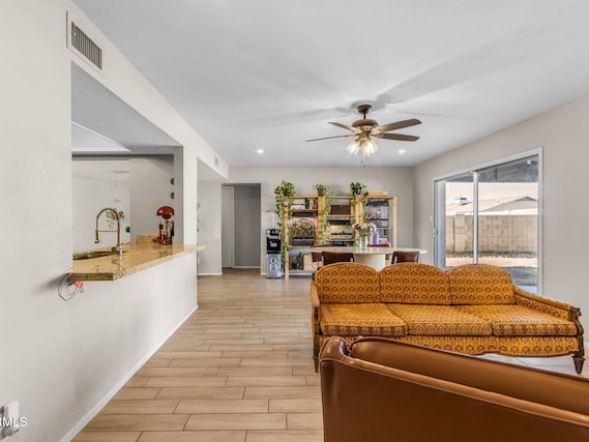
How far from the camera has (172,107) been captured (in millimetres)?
3447

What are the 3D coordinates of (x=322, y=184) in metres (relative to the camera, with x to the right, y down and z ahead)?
(0.63, -0.83, 7.35)

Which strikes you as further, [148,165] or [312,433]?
[148,165]

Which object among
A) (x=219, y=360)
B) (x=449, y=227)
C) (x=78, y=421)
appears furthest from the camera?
(x=449, y=227)

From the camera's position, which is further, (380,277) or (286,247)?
(286,247)

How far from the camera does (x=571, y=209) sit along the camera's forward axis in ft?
11.5

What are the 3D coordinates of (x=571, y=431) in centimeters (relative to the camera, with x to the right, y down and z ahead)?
(63, 48, 74)

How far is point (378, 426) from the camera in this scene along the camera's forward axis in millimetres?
979

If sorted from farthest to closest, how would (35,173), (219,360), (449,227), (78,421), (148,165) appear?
(449,227), (148,165), (219,360), (78,421), (35,173)

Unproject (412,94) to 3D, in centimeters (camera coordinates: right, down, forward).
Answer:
(117, -126, 322)

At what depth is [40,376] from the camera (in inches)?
62.2

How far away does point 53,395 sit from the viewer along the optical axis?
66.2 inches

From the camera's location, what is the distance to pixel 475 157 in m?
5.24

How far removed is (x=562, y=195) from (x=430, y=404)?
3.83 m

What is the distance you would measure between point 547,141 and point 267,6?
369 centimetres

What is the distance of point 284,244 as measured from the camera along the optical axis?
6.99 meters

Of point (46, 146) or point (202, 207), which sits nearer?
point (46, 146)

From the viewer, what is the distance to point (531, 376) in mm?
926

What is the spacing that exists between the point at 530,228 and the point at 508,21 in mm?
3173

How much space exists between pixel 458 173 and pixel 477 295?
10.5ft

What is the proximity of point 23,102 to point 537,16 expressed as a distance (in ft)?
9.54

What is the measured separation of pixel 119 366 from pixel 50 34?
2.26 m

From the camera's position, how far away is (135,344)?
270 centimetres
